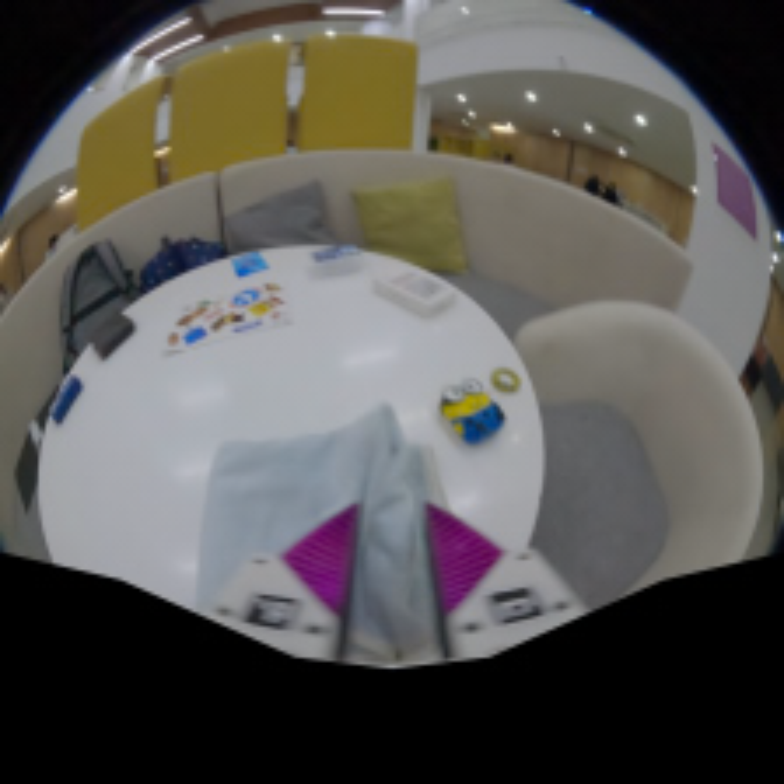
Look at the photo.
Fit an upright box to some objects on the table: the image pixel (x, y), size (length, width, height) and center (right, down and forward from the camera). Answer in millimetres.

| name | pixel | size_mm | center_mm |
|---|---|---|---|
| yellow blue minion toy | [467, 407] | [63, 47, 29] | [78, 23, 305] |

